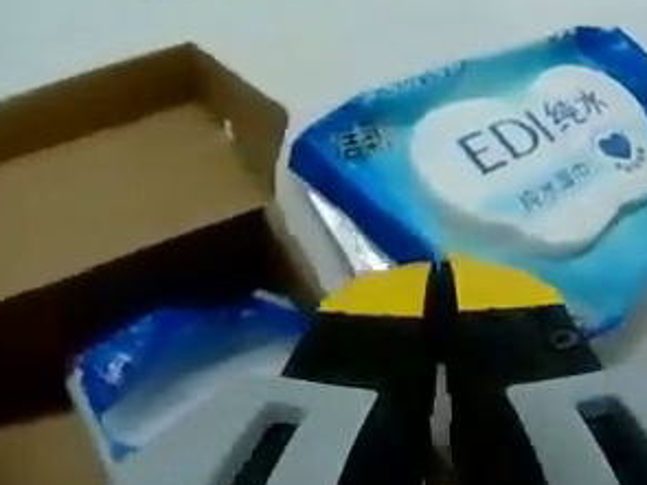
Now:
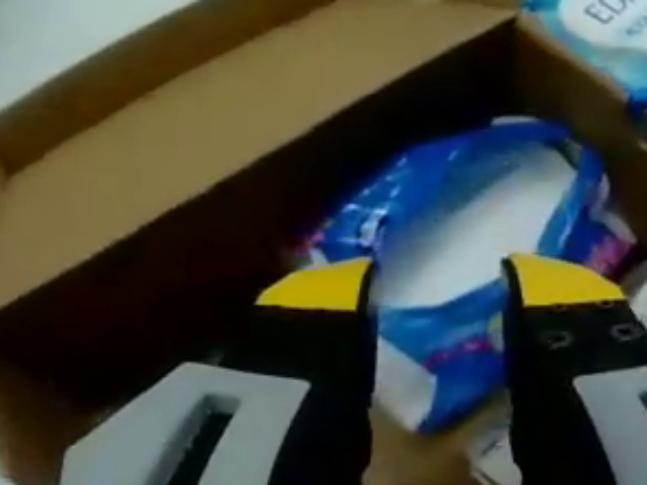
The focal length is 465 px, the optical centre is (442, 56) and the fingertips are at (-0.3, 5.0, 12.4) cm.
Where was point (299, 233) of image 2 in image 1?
[73, 349]
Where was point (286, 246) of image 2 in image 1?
[66, 355]
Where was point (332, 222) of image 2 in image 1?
[90, 353]
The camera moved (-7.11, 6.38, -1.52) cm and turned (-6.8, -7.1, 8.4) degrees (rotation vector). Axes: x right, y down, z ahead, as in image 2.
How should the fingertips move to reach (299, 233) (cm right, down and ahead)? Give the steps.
In image 1: (73, 349)
Lens distortion: too large to triangulate
Depth by eye ~ 17.9 cm
Right of the camera ~ -6.0 cm
Down from the camera ~ 7.5 cm
Offset = (right, down, depth) - fingertips = (-6.0, 7.5, 17.9) - (-0.3, 5.0, 12.4) = (-5.7, 2.5, 5.5) cm
Is that point where the fingertips would close? no
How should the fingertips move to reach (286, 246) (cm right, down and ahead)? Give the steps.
In image 1: (66, 355)
Lens distortion: too large to triangulate
Depth by eye ~ 18.0 cm
Right of the camera ~ -6.7 cm
Down from the camera ~ 8.2 cm
Offset = (right, down, depth) - fingertips = (-6.7, 8.2, 18.0) - (-0.3, 5.0, 12.4) = (-6.4, 3.2, 5.6) cm
Is that point where the fingertips would close? no
